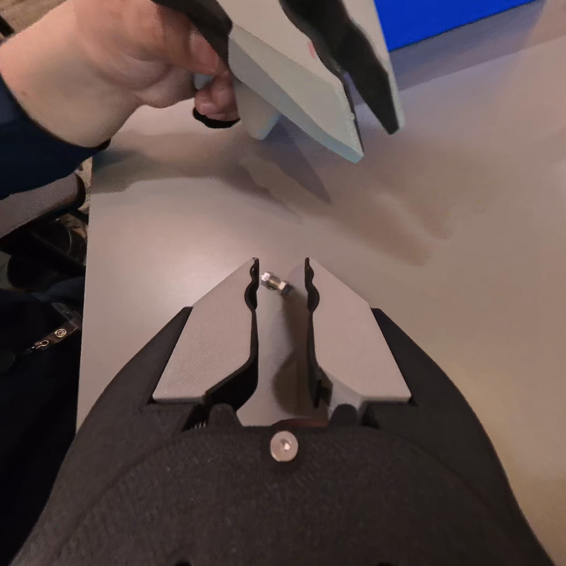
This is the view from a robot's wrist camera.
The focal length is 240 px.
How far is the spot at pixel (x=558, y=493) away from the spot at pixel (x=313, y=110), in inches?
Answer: 8.1 inches
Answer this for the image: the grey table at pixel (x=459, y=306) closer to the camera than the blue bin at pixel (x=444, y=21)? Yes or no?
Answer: yes
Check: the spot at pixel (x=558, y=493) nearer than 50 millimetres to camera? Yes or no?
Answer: no
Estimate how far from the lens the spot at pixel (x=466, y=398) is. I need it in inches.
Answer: I'd say 5.1 inches.
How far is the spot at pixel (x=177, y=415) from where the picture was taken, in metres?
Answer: 0.059 metres or so.
